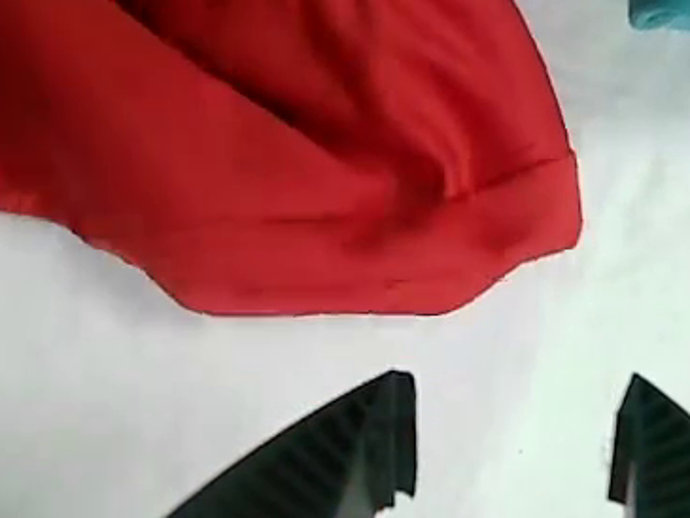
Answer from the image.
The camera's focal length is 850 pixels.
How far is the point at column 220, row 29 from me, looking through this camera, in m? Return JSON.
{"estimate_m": 0.207}
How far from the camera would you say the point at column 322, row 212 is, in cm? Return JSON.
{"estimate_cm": 20.9}
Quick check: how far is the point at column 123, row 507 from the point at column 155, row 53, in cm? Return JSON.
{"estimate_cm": 11.7}
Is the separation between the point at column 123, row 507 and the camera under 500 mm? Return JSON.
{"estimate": true}
